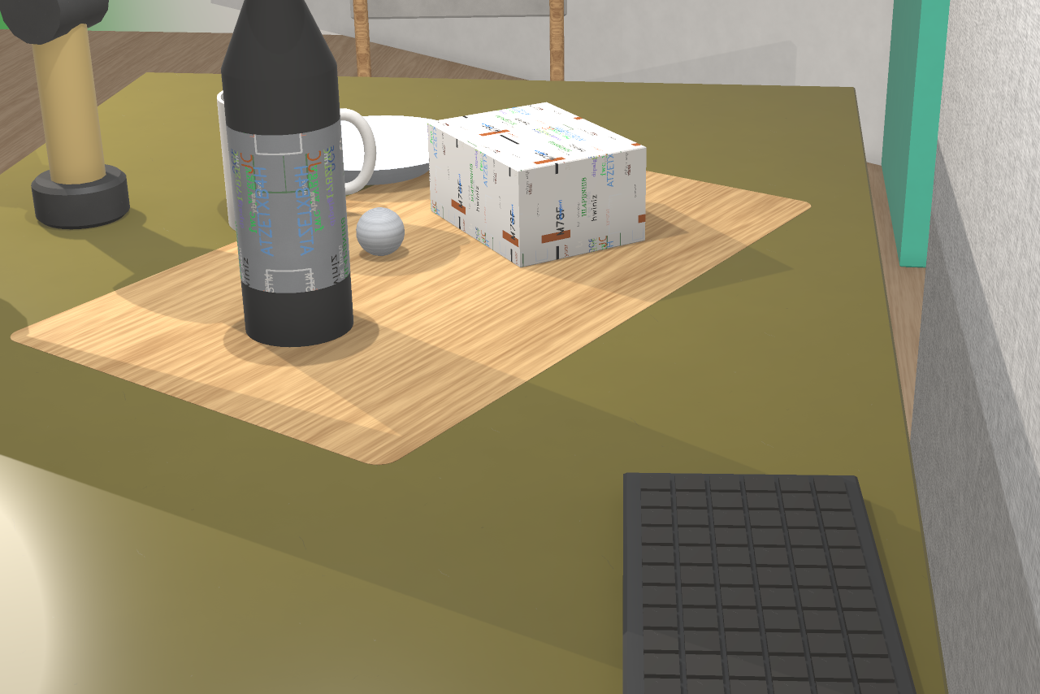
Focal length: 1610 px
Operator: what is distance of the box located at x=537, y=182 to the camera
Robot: 1.2 m
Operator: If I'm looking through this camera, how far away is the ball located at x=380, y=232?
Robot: 1.2 m
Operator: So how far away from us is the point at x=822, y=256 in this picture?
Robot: 1.2 m
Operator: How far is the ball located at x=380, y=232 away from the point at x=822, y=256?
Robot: 0.3 m
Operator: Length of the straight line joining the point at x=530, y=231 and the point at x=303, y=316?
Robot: 0.2 m
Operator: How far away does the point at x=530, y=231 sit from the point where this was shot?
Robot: 1.2 m
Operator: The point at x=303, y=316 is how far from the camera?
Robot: 1.1 m
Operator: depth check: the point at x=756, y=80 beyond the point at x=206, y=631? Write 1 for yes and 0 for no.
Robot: 1
